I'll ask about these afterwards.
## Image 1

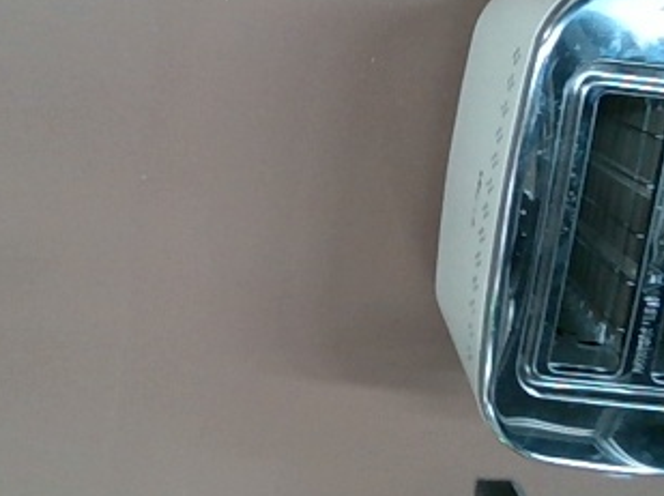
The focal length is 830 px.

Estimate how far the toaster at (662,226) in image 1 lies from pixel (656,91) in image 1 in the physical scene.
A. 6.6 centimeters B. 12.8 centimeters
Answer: A
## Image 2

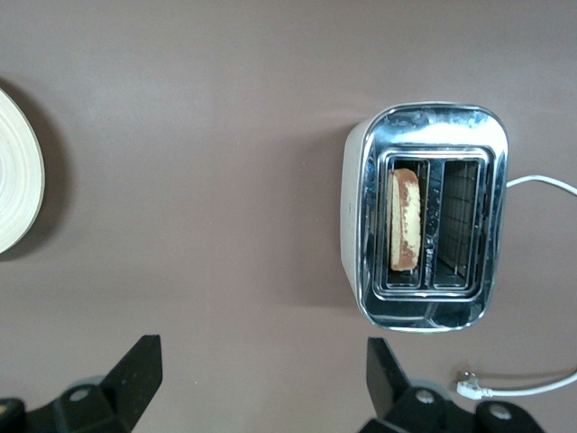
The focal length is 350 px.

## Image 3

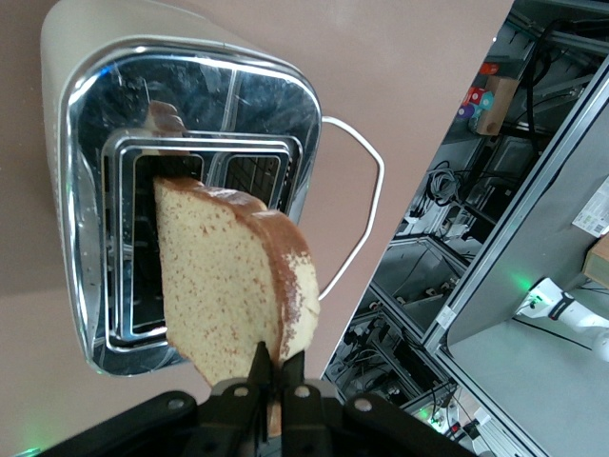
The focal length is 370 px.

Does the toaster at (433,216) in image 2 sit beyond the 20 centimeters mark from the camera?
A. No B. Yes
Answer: B
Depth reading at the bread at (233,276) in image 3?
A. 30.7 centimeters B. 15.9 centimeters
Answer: B
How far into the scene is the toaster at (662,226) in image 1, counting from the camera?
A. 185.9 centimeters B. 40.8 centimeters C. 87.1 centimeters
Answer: B
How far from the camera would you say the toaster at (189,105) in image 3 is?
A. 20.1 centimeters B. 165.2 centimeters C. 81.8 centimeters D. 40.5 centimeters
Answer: A
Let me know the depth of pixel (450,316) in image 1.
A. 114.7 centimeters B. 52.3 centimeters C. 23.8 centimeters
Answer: B
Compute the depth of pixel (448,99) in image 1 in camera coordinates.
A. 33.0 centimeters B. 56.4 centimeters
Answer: B
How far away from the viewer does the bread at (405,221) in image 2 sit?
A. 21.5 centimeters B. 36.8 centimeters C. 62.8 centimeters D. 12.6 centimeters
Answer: B
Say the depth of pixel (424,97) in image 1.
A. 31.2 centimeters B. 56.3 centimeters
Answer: B
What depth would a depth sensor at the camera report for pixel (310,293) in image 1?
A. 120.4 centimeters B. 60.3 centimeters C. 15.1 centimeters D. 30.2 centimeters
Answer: B
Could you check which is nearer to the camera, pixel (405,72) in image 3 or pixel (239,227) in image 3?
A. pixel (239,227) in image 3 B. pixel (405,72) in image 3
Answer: A
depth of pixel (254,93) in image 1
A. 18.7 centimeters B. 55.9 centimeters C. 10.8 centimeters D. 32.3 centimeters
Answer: B
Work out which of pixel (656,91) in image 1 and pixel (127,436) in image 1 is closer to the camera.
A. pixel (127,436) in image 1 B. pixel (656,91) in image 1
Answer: B
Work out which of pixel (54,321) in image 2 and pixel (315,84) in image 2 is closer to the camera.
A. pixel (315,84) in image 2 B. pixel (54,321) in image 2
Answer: A
